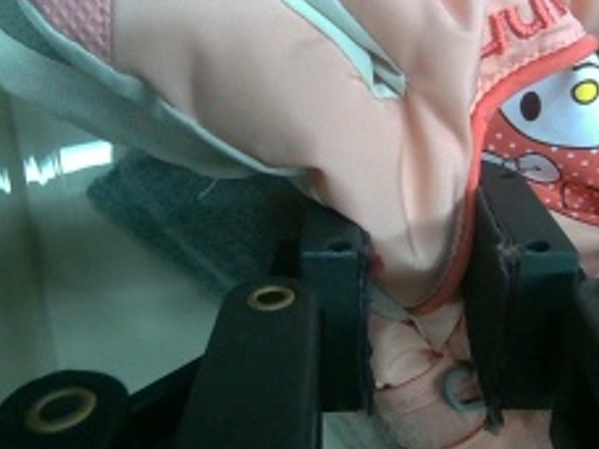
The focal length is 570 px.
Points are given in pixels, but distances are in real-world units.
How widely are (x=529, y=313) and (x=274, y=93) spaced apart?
0.143ft

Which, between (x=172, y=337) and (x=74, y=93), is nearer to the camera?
(x=74, y=93)

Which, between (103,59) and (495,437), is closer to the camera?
(103,59)

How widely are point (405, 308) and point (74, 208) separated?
0.331 feet

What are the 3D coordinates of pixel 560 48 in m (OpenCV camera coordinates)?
(0.042, -0.028, 0.086)

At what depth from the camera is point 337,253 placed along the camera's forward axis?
0.075 metres

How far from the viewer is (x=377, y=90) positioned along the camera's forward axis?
0.260ft

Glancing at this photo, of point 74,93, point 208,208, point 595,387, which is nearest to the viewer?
point 595,387

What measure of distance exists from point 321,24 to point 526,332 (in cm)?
4.9

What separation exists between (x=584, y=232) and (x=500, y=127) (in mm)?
23

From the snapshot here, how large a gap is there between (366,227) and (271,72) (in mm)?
26

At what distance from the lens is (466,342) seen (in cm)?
9.2

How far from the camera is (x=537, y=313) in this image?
7.2 cm

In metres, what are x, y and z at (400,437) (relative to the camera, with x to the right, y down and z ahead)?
(0.017, 0.036, 0.097)

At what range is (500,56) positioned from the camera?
0.083 m

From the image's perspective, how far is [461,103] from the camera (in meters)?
0.080

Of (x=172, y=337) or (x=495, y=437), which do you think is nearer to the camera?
(x=495, y=437)

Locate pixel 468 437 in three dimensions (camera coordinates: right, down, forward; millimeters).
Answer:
(28, 36, 95)

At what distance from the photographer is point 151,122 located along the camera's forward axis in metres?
0.084

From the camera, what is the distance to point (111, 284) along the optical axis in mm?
157

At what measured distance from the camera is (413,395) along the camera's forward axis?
3.71 inches

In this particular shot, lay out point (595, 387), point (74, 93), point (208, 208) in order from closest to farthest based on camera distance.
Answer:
1. point (595, 387)
2. point (74, 93)
3. point (208, 208)
